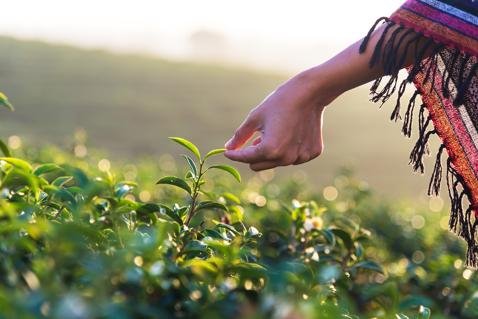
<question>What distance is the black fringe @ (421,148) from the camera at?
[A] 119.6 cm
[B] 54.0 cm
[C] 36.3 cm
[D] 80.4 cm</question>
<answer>B</answer>
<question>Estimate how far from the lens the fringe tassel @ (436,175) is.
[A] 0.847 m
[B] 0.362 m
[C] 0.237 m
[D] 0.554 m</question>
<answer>D</answer>
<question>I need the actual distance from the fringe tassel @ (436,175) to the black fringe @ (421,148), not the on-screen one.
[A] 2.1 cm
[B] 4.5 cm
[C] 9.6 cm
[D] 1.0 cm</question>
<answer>B</answer>
